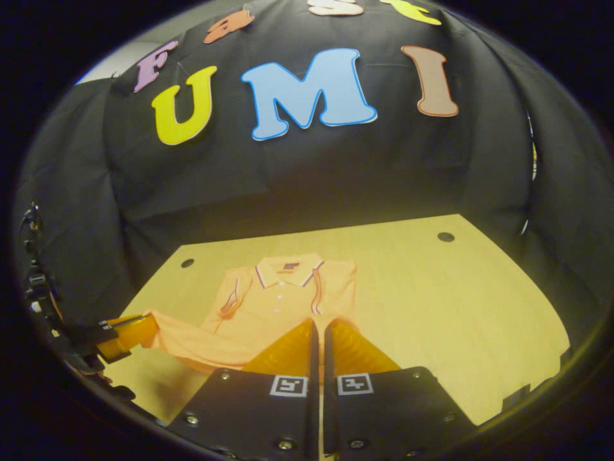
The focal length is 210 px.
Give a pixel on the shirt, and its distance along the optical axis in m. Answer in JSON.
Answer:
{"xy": [286, 291], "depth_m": 0.416}

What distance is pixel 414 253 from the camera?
454mm

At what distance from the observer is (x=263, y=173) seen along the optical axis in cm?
57.3

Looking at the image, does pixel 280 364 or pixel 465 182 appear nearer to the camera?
pixel 280 364

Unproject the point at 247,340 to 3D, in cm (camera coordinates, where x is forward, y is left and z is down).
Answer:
(30.7, 10.9, 22.2)

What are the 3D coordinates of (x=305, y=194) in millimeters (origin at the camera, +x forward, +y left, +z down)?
(602, 5, -122)

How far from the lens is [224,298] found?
16.11 inches

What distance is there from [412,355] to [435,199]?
1.813 feet

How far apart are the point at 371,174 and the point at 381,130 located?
0.497 feet

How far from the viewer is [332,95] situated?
42.7cm

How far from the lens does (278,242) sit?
0.626 metres

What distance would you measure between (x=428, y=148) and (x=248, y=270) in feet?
2.092

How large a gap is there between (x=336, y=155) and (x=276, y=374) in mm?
561

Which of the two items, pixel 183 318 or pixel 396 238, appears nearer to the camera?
pixel 183 318

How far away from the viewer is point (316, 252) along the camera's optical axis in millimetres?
542

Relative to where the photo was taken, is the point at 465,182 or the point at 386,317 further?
the point at 465,182

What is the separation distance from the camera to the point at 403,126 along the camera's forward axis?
1.490 ft

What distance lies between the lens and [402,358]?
0.227 m
